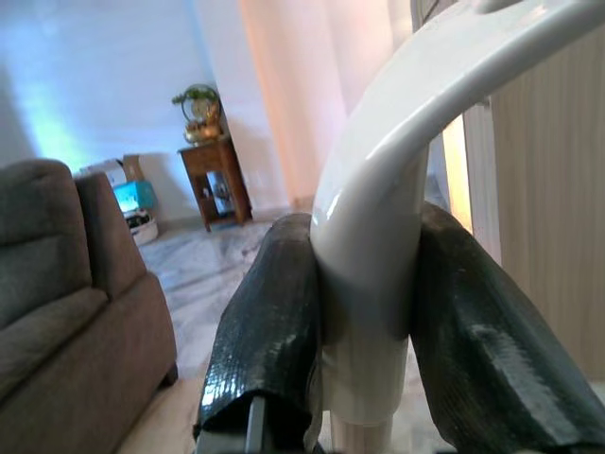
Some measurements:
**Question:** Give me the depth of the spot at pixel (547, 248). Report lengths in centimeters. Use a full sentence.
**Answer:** In this image, the depth of the spot at pixel (547, 248) is roughly 97.9 cm.

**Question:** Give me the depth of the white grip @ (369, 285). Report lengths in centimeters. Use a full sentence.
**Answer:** In this image, the depth of the white grip @ (369, 285) is roughly 7.0 cm.

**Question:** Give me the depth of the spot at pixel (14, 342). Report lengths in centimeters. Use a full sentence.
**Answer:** In this image, the depth of the spot at pixel (14, 342) is roughly 93.5 cm.

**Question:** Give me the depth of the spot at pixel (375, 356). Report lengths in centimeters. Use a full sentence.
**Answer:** In this image, the depth of the spot at pixel (375, 356) is roughly 8.4 cm.

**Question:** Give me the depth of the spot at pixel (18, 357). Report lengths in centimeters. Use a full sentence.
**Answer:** In this image, the depth of the spot at pixel (18, 357) is roughly 90.2 cm.

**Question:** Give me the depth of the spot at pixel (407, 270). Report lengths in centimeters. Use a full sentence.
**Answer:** In this image, the depth of the spot at pixel (407, 270) is roughly 7.2 cm.

